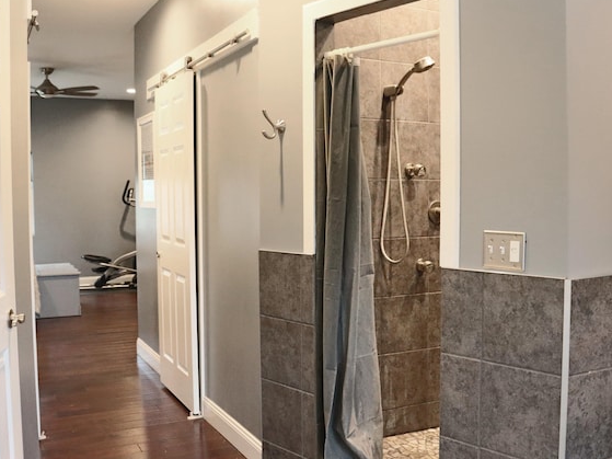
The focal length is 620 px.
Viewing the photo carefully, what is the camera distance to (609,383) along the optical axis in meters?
1.72

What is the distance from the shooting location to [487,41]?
180cm

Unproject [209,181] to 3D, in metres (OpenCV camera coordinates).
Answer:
(-0.58, -0.29, 3.72)

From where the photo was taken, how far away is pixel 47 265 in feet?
25.7

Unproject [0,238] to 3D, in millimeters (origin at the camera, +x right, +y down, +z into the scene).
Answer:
(-1040, 30, 2129)

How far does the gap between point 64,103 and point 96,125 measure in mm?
545

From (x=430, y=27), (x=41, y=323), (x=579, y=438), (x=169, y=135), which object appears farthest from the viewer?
(x=41, y=323)

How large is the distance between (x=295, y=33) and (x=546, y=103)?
128cm

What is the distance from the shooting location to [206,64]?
11.8ft

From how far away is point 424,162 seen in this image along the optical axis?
3.22m

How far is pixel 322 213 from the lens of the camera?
259cm

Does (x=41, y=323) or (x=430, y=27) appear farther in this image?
(x=41, y=323)

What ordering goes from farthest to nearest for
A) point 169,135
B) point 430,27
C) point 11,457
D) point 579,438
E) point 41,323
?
point 41,323, point 169,135, point 430,27, point 11,457, point 579,438

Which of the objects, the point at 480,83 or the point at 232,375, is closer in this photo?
the point at 480,83

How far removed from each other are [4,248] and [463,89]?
162 centimetres

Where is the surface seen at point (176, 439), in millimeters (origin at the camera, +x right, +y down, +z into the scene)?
(-731, 1189, 3523)

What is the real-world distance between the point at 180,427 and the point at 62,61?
15.4ft

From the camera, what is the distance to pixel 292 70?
264 centimetres

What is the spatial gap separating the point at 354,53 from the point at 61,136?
772cm

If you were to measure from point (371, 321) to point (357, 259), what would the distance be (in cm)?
28

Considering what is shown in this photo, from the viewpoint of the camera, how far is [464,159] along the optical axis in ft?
6.11

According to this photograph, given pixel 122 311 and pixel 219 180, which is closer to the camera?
pixel 219 180

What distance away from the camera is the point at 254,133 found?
3084mm
